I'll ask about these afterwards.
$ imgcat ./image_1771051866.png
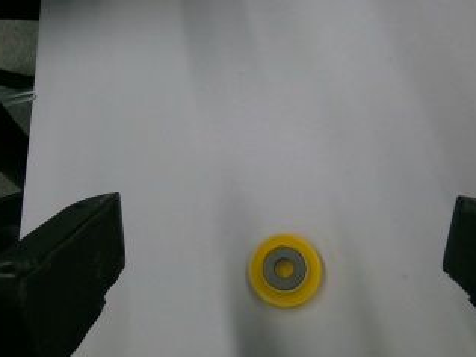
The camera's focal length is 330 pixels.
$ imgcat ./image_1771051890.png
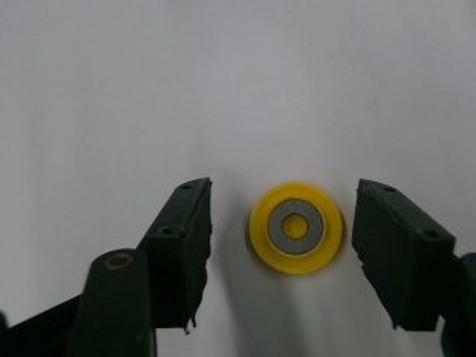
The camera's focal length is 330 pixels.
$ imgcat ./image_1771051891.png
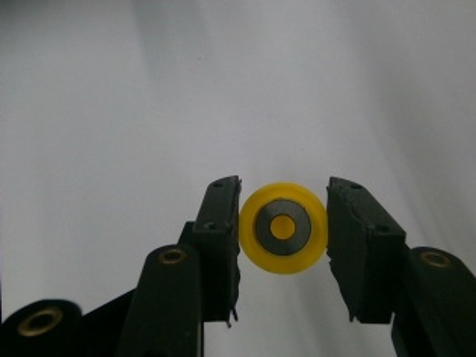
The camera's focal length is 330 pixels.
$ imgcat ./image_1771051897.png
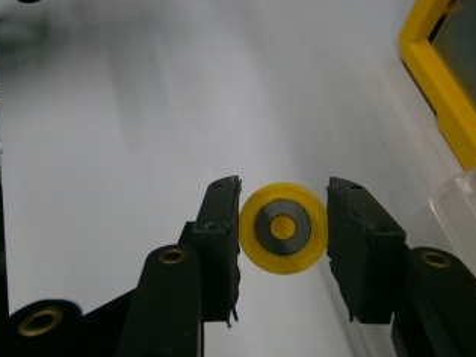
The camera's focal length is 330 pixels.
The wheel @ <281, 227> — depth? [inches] Depth: 3 inches.
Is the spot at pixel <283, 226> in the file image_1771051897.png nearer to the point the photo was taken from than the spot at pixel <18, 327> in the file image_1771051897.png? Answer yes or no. No.
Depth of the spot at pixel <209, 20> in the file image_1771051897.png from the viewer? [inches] 12 inches, roughly.
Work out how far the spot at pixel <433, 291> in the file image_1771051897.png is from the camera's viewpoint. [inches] The depth is 2 inches.
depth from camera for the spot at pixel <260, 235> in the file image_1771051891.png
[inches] I'd estimate 3 inches.
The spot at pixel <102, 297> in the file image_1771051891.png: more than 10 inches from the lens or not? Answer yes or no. No.
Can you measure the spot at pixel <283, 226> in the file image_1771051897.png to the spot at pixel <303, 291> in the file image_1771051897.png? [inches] Close to 6 inches.
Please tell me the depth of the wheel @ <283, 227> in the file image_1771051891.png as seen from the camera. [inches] Close to 3 inches.
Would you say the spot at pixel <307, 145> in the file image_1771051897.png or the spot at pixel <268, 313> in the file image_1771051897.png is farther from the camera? The spot at pixel <307, 145> in the file image_1771051897.png is the farther one.
